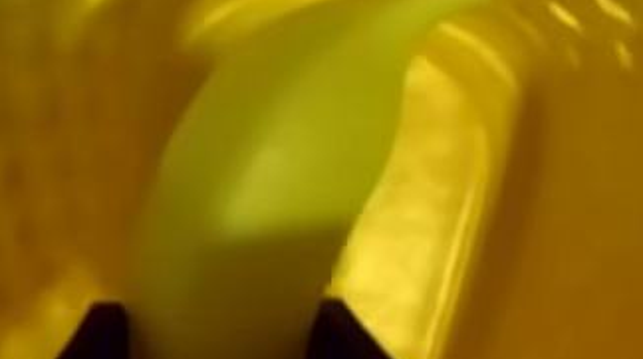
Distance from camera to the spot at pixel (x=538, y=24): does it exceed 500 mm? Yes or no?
no
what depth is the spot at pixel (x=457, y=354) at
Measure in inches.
10.1 in
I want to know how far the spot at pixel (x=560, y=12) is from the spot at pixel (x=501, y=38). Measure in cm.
2.8 cm
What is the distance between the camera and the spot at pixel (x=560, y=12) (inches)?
8.3 in
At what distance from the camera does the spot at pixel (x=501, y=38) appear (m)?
0.234 m
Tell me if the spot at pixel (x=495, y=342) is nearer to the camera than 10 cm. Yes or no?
no
